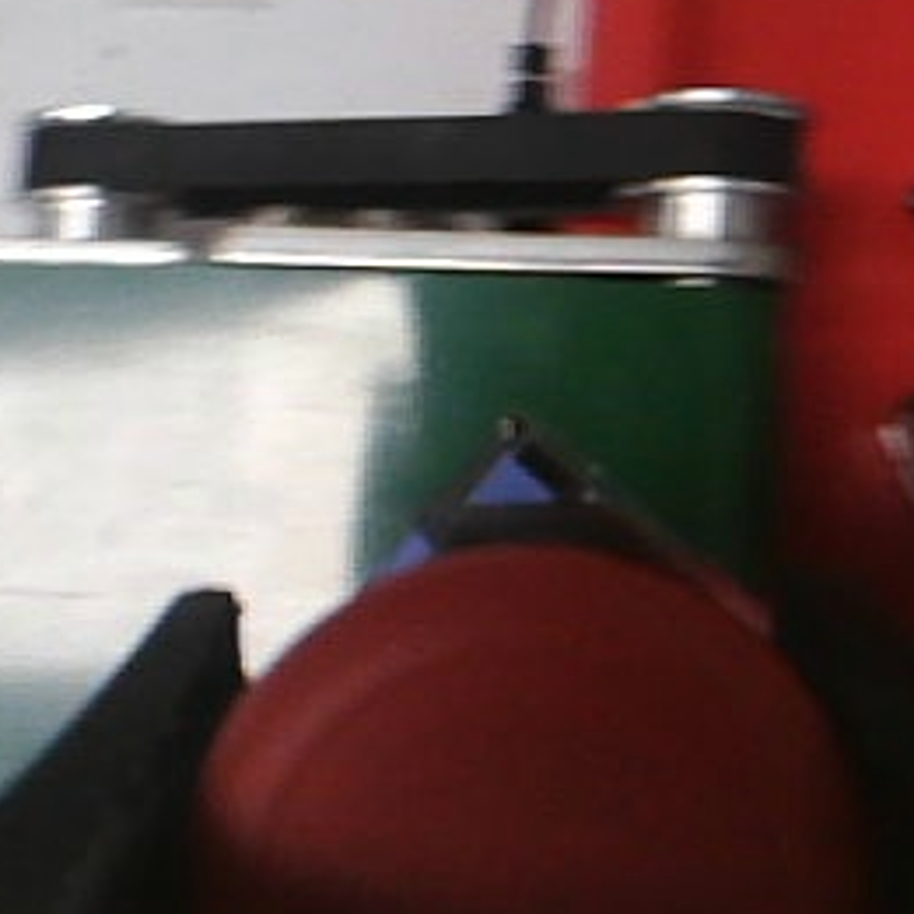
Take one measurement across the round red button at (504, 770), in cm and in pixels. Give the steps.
Actual size: about 3.3 cm
Opposite edges: (208, 770), (849, 770)
Size in pixels = 849 - 208 = 641 px
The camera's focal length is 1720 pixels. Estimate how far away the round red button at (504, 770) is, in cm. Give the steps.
Depth = focal length * actual size / size in pixels = 1720 * 3.3 / 641 = 8.9 cm
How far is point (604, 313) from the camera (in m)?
0.232
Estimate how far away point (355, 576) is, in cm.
22.7
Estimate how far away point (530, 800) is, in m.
0.082
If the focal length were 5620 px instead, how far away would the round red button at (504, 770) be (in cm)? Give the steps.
Depth = focal length * actual size / size in pixels = 5620 * 3.3 / 641 = 28.9 cm
